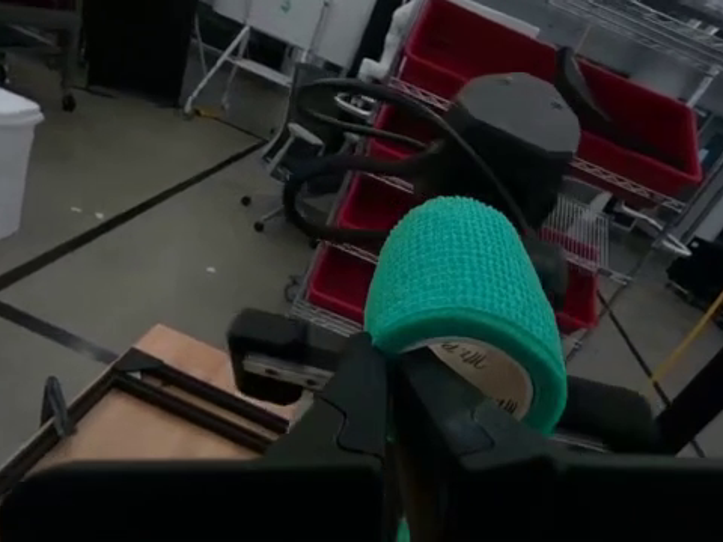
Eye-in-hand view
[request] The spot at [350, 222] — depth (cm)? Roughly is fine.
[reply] 208cm
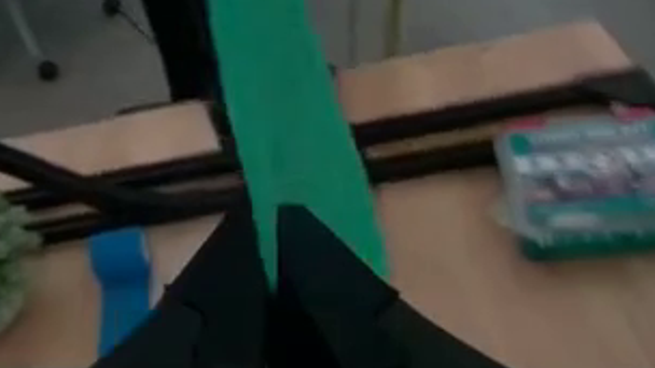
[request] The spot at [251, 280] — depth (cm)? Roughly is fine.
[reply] 8cm
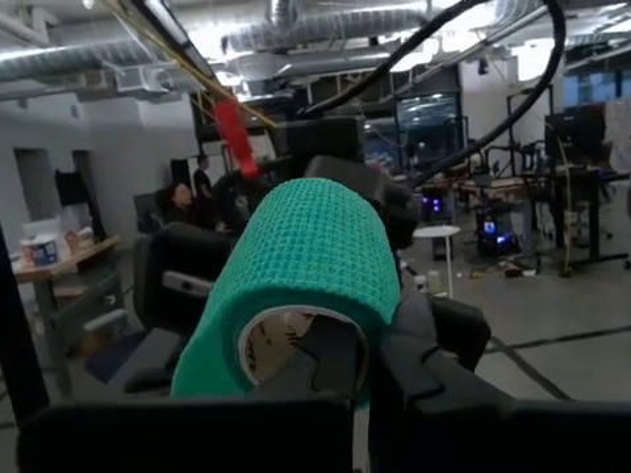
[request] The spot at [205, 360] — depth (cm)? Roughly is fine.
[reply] 10cm
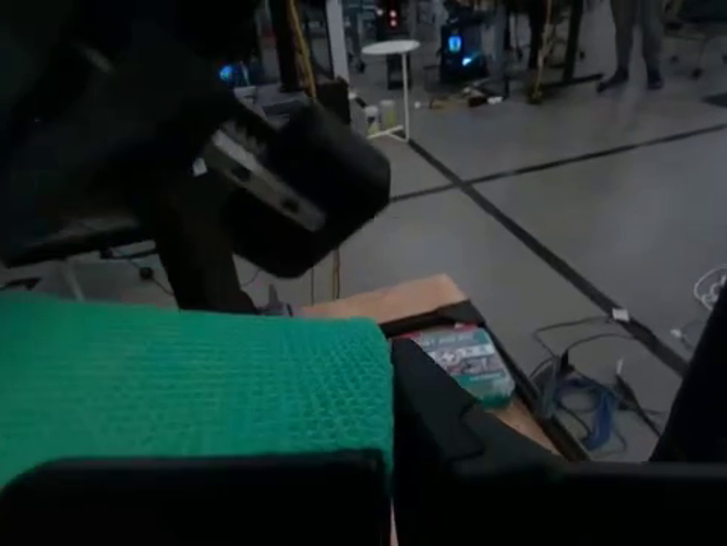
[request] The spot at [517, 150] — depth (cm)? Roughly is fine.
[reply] 333cm
